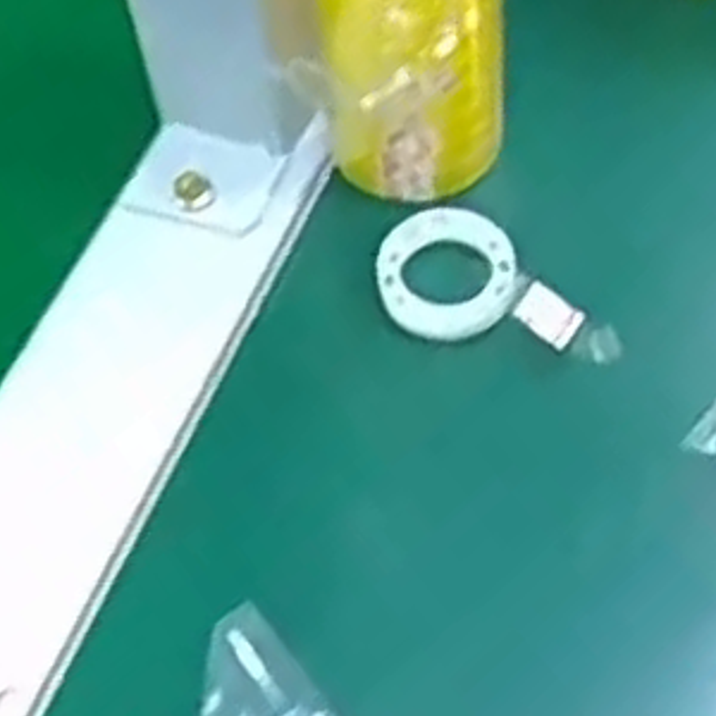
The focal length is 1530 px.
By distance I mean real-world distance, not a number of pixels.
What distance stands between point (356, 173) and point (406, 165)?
0.02 m

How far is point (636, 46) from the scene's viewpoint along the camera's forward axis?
0.53 metres

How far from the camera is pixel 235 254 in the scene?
1.368ft

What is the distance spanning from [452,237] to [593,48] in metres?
0.16

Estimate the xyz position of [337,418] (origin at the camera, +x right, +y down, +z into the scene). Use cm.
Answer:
(-0.7, 2.0, 52.5)

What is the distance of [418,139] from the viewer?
0.40 metres

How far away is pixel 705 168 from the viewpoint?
0.56 metres

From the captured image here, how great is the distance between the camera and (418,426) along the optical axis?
52.3 cm

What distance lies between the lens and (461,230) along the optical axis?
40.5 cm

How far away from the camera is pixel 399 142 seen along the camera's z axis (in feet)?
1.31

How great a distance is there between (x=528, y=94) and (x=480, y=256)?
17.1cm

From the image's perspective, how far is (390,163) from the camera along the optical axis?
16.05 inches

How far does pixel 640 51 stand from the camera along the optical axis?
533 mm

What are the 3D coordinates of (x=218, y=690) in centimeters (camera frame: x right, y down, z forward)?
(-3.0, 7.2, 34.5)

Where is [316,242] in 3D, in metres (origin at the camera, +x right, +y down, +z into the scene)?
(-0.014, -0.038, 0.501)
